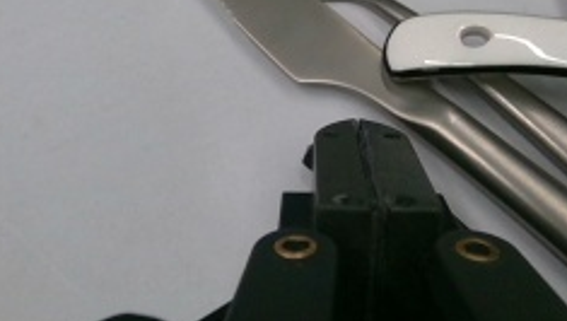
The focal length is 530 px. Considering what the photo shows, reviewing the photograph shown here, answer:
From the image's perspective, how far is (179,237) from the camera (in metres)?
0.118

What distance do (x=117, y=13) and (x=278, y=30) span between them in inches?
2.00

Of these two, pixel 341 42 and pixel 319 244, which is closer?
pixel 319 244

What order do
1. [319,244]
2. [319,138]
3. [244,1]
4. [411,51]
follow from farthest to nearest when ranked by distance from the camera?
[244,1] > [411,51] > [319,138] > [319,244]

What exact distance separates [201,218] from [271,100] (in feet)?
0.109

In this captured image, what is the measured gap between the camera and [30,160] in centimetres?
13.4

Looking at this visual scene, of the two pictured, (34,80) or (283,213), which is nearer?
(283,213)

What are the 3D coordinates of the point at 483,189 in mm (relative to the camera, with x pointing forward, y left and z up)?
(110, -43, -6)

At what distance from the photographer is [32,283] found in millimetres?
120

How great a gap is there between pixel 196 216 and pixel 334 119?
39 mm

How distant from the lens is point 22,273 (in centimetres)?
12.1

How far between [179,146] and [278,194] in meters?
0.028

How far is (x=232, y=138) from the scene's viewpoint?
127 mm

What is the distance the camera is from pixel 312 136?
0.123m

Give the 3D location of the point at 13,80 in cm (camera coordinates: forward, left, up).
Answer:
(14.6, 7.4, 2.2)

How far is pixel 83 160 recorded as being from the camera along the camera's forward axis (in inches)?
5.17

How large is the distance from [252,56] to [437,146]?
0.053 meters

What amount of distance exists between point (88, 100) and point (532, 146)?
4.32 inches

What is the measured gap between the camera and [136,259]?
0.118 m

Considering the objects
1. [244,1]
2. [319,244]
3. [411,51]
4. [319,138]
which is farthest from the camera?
[244,1]

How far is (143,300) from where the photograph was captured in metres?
0.114

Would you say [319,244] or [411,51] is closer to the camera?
[319,244]

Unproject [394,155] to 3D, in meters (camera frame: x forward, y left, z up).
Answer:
(0.086, -0.018, 0.001)
